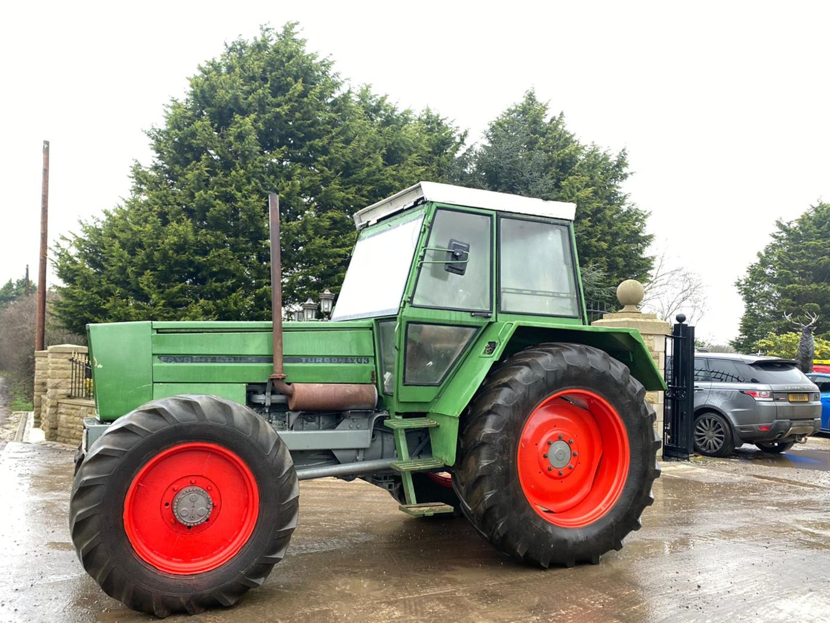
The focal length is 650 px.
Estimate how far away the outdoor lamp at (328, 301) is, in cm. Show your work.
Edge pixels: (329, 289), (324, 317)
Actual size: about 36.2 cm
Size in the image = sqrt((329 - 324)^2 + (317 - 289)^2) = 28 px
Depth = focal length * actual size / size in the image = 650 * 36.2 / 28 = 840.4 cm
